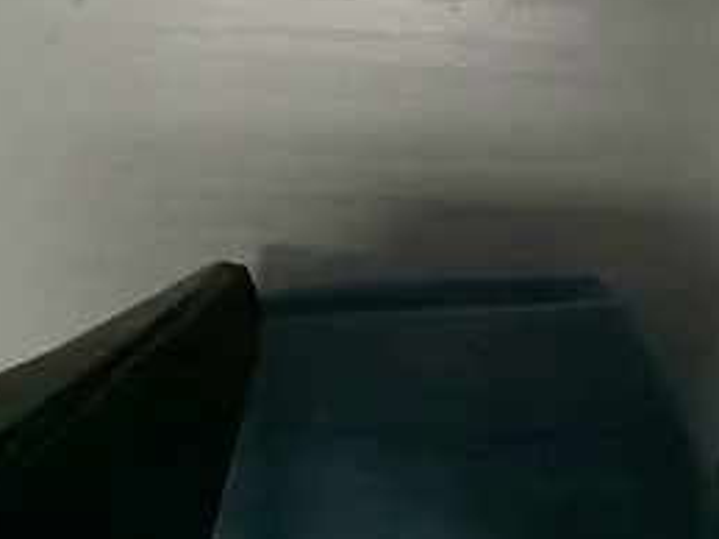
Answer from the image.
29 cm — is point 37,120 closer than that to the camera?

yes

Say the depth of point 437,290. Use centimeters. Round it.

~15 cm

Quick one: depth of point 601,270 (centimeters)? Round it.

~15 cm

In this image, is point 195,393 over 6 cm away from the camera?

yes

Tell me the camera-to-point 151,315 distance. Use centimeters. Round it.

~13 cm

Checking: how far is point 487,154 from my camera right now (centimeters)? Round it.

~14 cm

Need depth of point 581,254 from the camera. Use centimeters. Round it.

~15 cm

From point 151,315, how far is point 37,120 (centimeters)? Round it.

~5 cm

